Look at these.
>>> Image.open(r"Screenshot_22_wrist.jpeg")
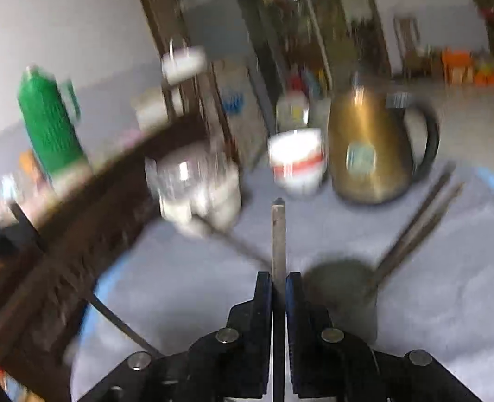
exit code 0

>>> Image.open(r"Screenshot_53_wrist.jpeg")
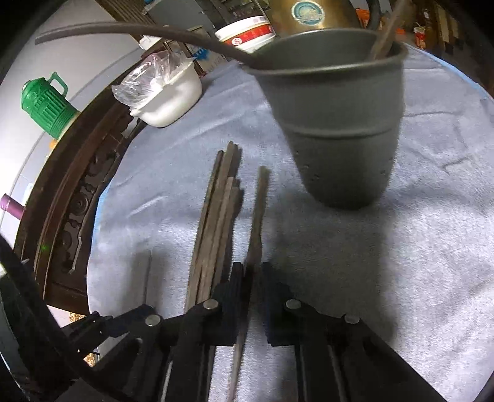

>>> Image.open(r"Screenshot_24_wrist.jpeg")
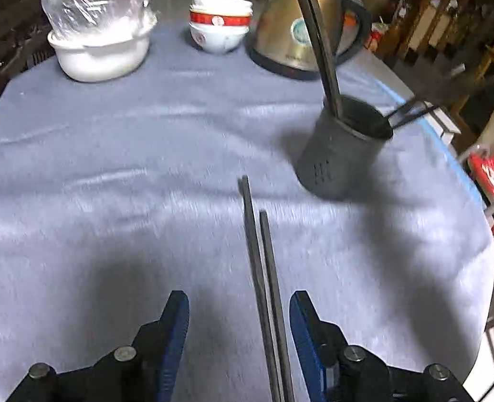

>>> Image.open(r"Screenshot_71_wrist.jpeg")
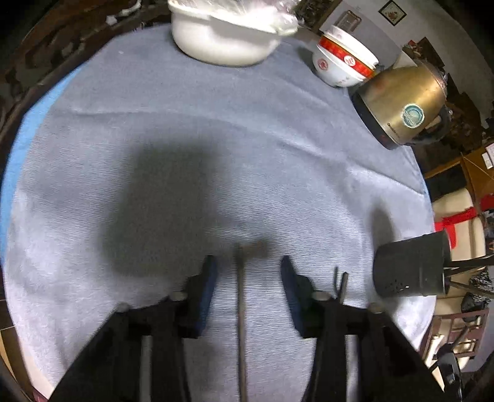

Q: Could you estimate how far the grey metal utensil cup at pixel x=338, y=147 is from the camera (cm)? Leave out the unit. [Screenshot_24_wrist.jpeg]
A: 27.8
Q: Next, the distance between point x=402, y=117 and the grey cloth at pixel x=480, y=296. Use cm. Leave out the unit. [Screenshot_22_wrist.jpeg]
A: 32.3
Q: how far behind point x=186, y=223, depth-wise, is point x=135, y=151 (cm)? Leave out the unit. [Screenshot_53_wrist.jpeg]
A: 20.1
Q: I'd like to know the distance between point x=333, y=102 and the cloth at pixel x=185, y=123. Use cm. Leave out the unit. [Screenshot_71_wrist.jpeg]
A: 26.6
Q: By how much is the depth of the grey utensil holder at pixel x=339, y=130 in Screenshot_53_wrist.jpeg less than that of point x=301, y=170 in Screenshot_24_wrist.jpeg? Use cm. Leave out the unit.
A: 27.3
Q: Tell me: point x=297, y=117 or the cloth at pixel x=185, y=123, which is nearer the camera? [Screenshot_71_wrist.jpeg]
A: cloth at pixel x=185, y=123
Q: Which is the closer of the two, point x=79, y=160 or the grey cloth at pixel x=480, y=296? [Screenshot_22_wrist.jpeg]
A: grey cloth at pixel x=480, y=296
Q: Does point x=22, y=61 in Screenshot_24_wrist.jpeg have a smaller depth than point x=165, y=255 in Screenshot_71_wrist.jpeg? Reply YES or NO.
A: NO
